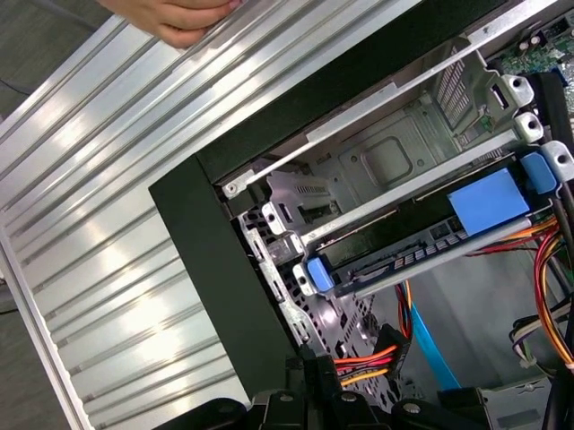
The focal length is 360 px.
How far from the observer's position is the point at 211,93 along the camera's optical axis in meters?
0.366

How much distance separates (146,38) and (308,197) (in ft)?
0.931

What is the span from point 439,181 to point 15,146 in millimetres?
527

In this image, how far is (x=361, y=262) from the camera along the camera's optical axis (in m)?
0.177

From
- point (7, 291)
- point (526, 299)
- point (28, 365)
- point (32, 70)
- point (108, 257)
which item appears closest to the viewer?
point (526, 299)

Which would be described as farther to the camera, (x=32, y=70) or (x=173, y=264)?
(x=32, y=70)

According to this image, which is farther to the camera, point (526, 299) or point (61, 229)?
point (61, 229)

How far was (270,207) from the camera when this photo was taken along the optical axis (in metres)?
0.184

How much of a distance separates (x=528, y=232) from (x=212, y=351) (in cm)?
32.2

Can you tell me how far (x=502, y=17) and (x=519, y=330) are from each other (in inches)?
7.91

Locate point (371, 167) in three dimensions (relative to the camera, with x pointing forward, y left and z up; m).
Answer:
(0.316, -0.075, 0.045)

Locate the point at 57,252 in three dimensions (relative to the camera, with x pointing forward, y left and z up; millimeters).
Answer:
(457, 298, -43)

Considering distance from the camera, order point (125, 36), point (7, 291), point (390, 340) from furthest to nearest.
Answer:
point (7, 291), point (125, 36), point (390, 340)

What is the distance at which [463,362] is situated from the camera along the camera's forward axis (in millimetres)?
308

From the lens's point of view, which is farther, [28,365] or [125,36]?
[28,365]

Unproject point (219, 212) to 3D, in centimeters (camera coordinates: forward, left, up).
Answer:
(17.7, 3.4, 0.3)

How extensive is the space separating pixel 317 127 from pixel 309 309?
10.3cm

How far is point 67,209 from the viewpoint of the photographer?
0.444m

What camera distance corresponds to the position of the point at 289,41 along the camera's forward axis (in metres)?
0.334

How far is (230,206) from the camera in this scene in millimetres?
179

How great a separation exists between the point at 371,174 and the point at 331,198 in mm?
43

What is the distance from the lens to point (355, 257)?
0.577 feet

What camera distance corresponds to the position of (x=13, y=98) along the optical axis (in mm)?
1371
